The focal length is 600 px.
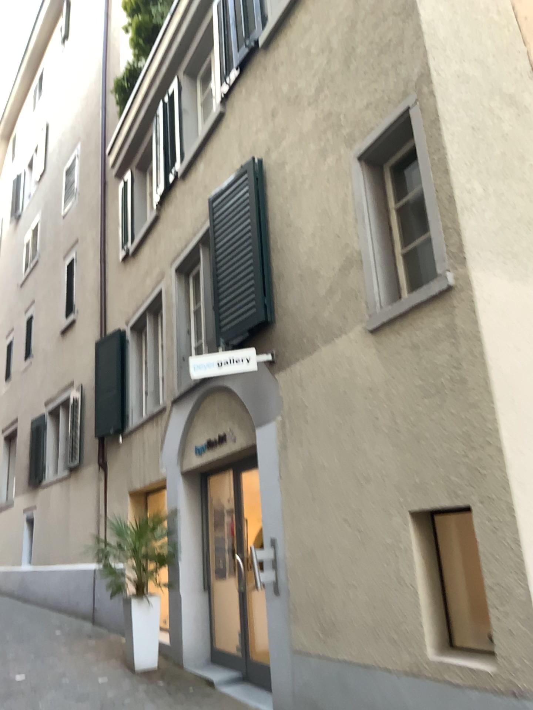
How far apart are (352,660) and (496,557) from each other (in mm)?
1371

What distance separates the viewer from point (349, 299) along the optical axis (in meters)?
4.02

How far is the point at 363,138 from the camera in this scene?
3969 mm

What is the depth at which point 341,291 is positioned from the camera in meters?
4.11

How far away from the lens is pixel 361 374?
12.6 ft

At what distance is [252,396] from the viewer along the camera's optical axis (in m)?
4.92

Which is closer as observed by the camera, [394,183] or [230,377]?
[394,183]

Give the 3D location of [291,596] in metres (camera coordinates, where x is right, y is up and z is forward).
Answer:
(0.18, -1.79, 4.40)

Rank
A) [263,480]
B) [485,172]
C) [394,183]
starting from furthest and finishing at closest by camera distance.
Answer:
[263,480]
[394,183]
[485,172]

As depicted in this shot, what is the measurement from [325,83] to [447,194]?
1805 millimetres

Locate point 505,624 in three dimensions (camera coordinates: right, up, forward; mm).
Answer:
(1065, -1215, 2680)

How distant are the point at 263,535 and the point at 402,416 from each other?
6.16 feet

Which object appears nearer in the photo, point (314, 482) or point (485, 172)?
point (485, 172)

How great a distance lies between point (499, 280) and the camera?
3148mm

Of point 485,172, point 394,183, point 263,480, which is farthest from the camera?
point 263,480

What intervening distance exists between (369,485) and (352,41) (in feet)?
10.1

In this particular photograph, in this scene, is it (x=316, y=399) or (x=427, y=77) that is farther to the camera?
(x=316, y=399)

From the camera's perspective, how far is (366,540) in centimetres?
362

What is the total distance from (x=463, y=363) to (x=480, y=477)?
574mm

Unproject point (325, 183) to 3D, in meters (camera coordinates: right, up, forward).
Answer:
(0.42, 1.26, 4.41)

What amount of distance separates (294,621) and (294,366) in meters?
1.86

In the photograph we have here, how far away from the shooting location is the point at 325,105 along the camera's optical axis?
4488mm

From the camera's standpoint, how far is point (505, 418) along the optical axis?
2.83 meters
